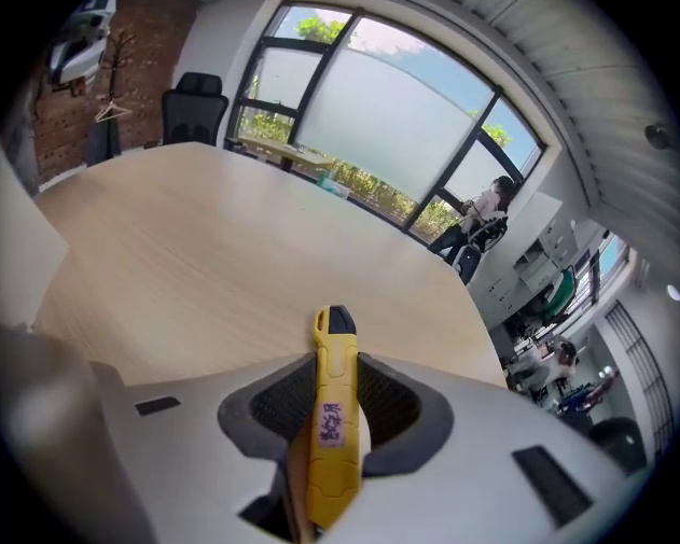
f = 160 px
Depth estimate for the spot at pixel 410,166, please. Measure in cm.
Approx. 160.8 centimeters.
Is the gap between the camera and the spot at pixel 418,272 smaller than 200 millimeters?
No.
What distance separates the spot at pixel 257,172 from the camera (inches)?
Approx. 13.0 inches.
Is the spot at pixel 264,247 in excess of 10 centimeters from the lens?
Yes.
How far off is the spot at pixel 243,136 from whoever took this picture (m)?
Approx. 0.857 meters.
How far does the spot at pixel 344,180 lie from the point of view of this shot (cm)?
Approx. 186.3 centimeters.
